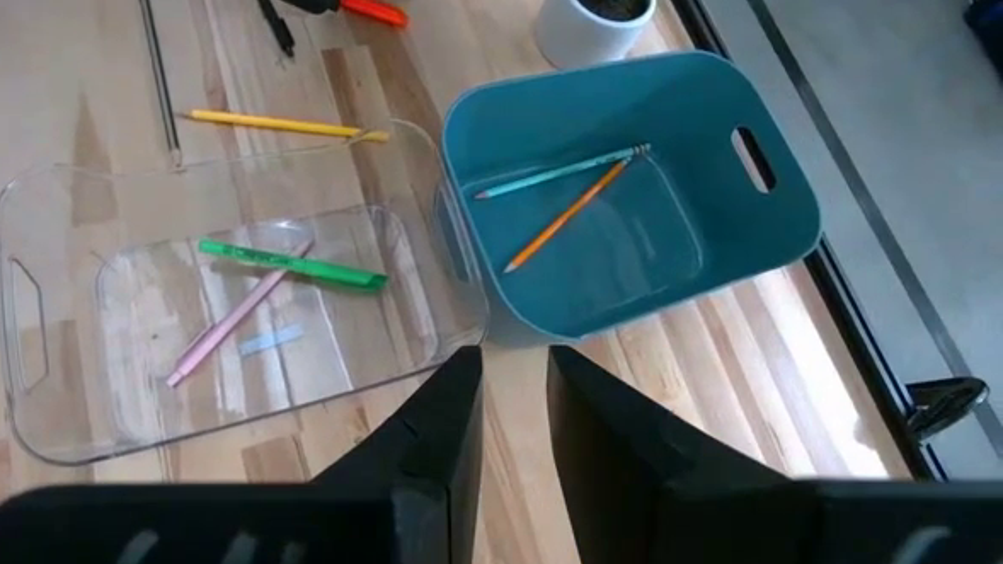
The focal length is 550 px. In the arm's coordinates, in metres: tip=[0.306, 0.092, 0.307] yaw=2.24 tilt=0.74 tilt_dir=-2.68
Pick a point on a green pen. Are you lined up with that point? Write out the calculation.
Green pen: pixel (365, 280)
Going straight down, the gripper lands at: (401, 453)
Offset right in the image: about -0.035 m
Offset up in the image: about 0.128 m
Image right, in the arm's axes = (cos(yaw), sin(yaw)) = (cos(2.24), sin(2.24)) = (-0.620, 0.784)
Image up, in the arm's axes = (-sin(yaw), cos(yaw)) = (-0.784, -0.620)
Move = offset right * image right + offset up * image up = -0.035 * (-0.620, 0.784) + 0.128 * (-0.784, -0.620) = (-0.079, -0.107) m
Target = tip + move = (0.306, 0.092) + (-0.079, -0.107) = (0.227, -0.015) m
Distance to move = sqrt((-0.079)^2 + (-0.107)^2) = 0.133 m
Lined up (within 0.02 m)? 0.133 >= 0.02, so no
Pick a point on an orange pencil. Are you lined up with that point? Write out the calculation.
Orange pencil: pixel (535, 246)
Going straight down, the gripper lands at: (401, 453)
Offset right in the image: about 0.109 m
Offset up in the image: about 0.174 m
Image right, in the arm's axes = (cos(yaw), sin(yaw)) = (cos(2.24), sin(2.24)) = (-0.620, 0.784)
Image up, in the arm's axes = (-sin(yaw), cos(yaw)) = (-0.784, -0.620)
Move = offset right * image right + offset up * image up = 0.109 * (-0.620, 0.784) + 0.174 * (-0.784, -0.620) = (-0.204, -0.022) m
Target = tip + move = (0.306, 0.092) + (-0.204, -0.022) = (0.102, 0.070) m
Distance to move = sqrt((-0.204)^2 + (-0.022)^2) = 0.205 m
Lined up (within 0.02 m)? 0.205 >= 0.02, so no
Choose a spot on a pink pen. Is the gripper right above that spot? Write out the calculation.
Pink pen: pixel (203, 346)
Going straight down, the gripper lands at: (401, 453)
Offset right in the image: about -0.146 m
Offset up in the image: about 0.071 m
Image right, in the arm's axes = (cos(yaw), sin(yaw)) = (cos(2.24), sin(2.24)) = (-0.620, 0.784)
Image up, in the arm's axes = (-sin(yaw), cos(yaw)) = (-0.784, -0.620)
Move = offset right * image right + offset up * image up = -0.146 * (-0.620, 0.784) + 0.071 * (-0.784, -0.620) = (0.035, -0.158) m
Target = tip + move = (0.306, 0.092) + (0.035, -0.158) = (0.341, -0.066) m
Distance to move = sqrt(0.035^2 + (-0.158)^2) = 0.162 m
Lined up (within 0.02 m)? 0.162 >= 0.02, so no
